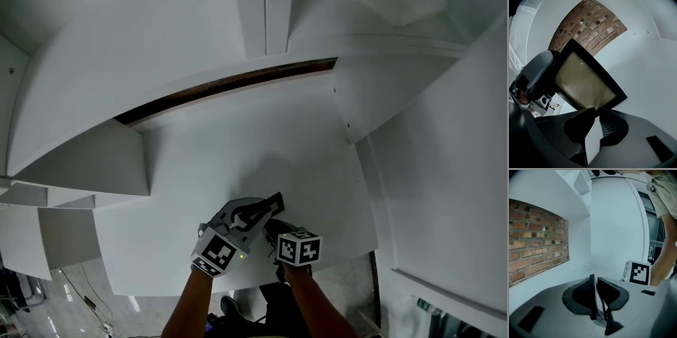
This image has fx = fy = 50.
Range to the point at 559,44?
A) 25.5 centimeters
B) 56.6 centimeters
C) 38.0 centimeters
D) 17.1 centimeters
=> C) 38.0 centimeters
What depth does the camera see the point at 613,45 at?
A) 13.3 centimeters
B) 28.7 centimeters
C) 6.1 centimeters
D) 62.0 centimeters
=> B) 28.7 centimeters
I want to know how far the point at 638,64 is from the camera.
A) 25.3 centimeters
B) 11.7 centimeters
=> B) 11.7 centimeters
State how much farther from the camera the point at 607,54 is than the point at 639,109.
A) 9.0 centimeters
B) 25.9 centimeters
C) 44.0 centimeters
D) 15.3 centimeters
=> B) 25.9 centimeters
